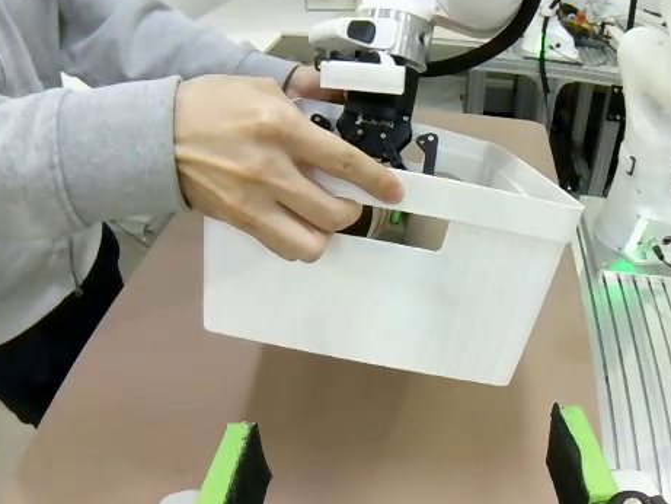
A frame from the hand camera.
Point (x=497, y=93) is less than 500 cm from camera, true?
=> Yes
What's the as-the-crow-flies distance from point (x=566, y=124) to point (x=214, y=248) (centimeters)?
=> They're about 258.6 cm apart.
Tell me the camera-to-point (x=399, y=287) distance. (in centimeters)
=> It's 36.3 cm away.
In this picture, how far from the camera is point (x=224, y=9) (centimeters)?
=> Depth: 229.8 cm.
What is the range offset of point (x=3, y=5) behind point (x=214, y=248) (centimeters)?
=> My estimate is 8.0 cm.
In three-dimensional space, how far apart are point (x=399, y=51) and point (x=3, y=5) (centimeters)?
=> I'd say 42.5 cm.
